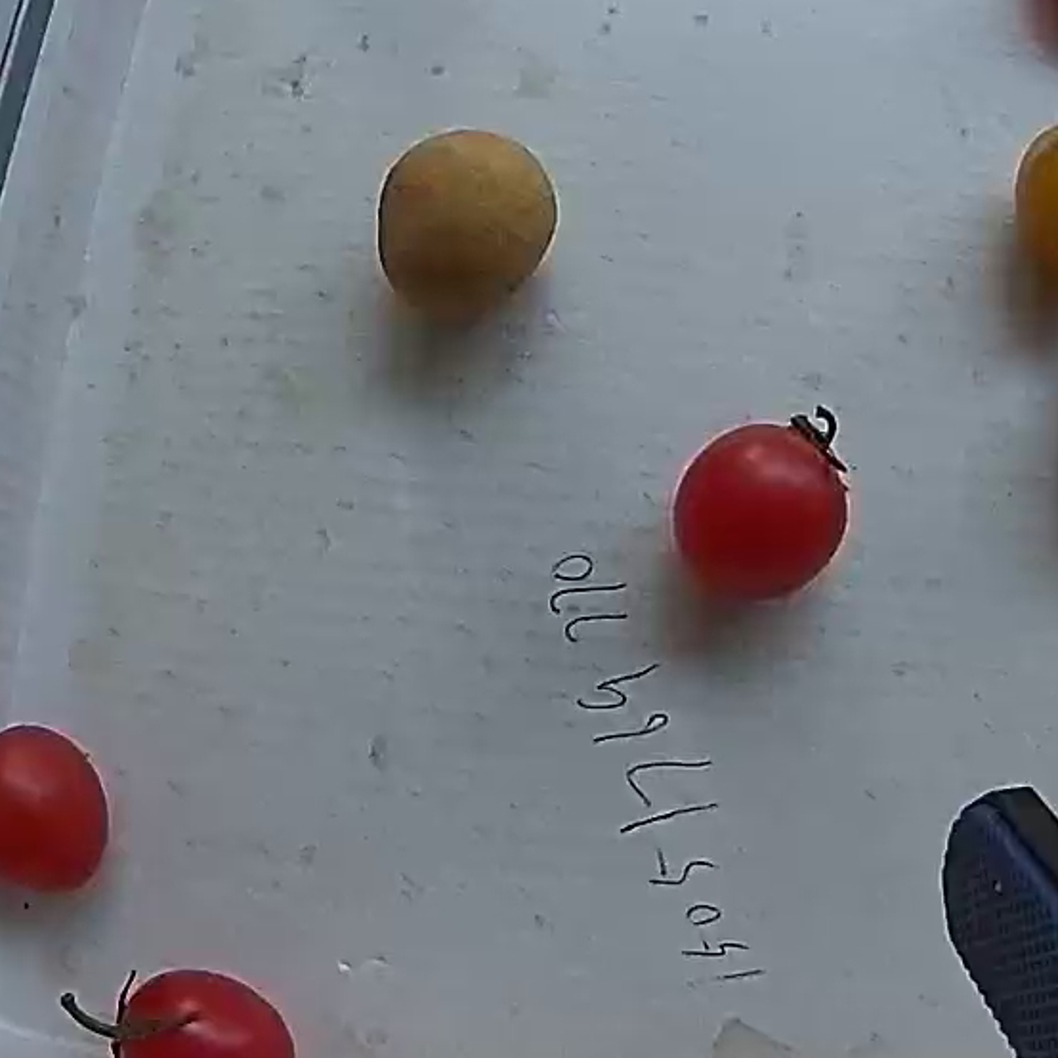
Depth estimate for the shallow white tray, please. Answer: Its depth is about 15.0 cm.
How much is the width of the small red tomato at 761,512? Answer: The small red tomato at 761,512: about 2.2 cm.
